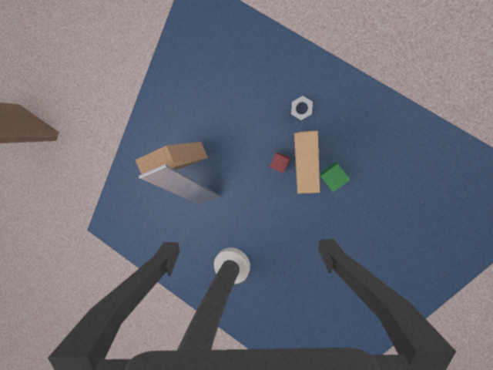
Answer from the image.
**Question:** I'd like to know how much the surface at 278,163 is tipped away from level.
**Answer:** 0°

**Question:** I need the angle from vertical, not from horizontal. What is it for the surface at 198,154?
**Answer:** 0°

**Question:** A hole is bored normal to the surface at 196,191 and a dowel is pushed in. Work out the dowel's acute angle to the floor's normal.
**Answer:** 56°

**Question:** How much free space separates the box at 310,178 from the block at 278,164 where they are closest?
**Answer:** 0.8 inches

